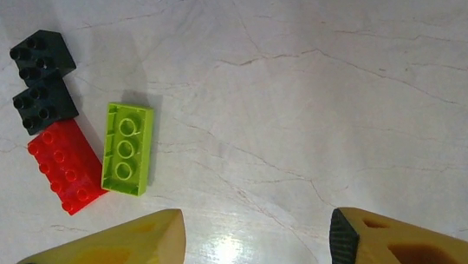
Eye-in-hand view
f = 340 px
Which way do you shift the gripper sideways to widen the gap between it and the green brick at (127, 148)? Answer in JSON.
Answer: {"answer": "right"}
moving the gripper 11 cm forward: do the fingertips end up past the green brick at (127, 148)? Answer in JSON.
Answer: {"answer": false}
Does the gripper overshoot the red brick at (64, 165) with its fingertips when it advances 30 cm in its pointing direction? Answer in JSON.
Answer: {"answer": true}
